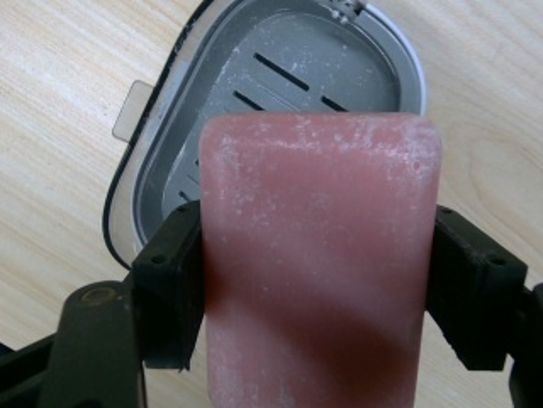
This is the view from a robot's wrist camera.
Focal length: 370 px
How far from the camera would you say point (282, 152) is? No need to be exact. 7 centimeters
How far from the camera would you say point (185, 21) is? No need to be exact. 17 centimeters
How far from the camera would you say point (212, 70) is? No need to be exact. 14 centimeters
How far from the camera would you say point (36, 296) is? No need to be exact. 22 centimeters
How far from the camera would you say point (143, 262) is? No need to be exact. 7 centimeters
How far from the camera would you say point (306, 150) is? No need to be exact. 7 centimeters
